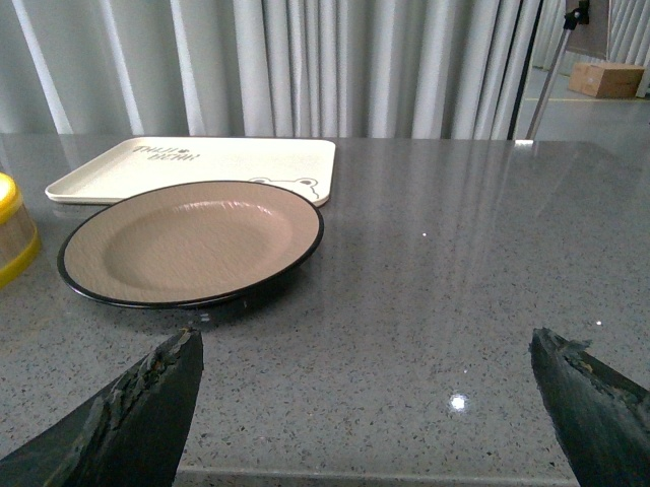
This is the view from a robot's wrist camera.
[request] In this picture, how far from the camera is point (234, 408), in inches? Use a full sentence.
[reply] Looking through the camera, point (234, 408) is about 10.1 in away.
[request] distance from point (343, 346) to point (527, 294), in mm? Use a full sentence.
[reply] distance from point (343, 346) to point (527, 294) is roughly 179 mm
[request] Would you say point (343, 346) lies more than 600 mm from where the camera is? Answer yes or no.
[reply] No.
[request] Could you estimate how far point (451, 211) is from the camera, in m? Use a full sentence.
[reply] Relative to the camera, point (451, 211) sits at a depth of 0.509 m.
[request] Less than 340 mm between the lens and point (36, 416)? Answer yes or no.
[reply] Yes.
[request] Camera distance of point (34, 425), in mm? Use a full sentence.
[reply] Measured from the camera, point (34, 425) is 248 mm away.
